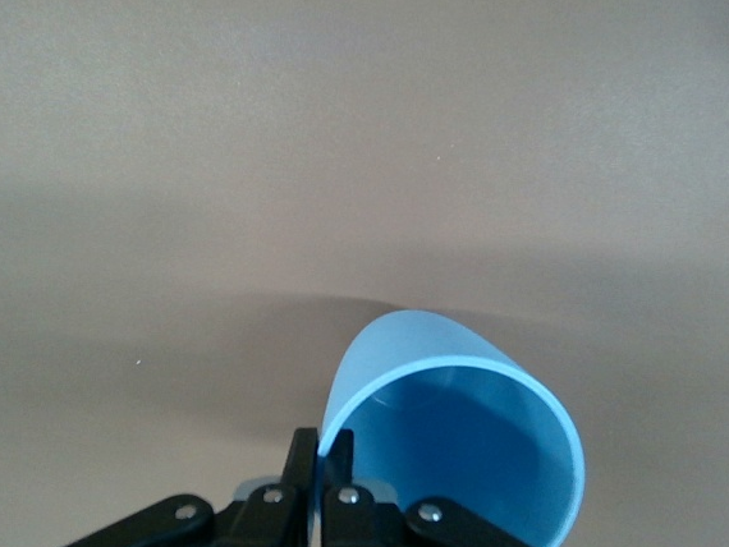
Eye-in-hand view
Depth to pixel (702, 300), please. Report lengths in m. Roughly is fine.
It's about 0.25 metres away.
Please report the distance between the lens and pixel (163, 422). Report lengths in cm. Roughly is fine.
I'd estimate 26 centimetres.
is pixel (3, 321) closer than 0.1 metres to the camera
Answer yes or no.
no
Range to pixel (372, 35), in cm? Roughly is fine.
It's about 22 centimetres away.
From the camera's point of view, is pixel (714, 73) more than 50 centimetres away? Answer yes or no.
no
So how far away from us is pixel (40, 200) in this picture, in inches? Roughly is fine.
9 inches.
